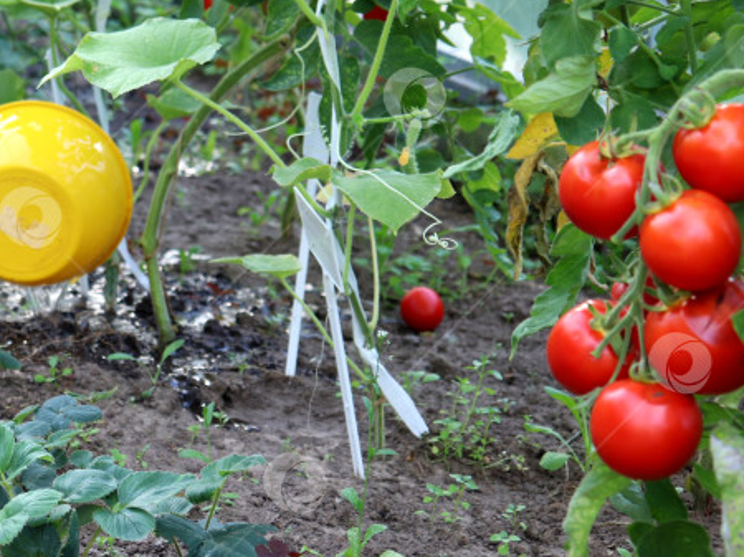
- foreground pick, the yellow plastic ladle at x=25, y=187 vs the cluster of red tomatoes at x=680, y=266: cluster of red tomatoes
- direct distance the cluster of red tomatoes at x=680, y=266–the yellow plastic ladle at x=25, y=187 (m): 0.641
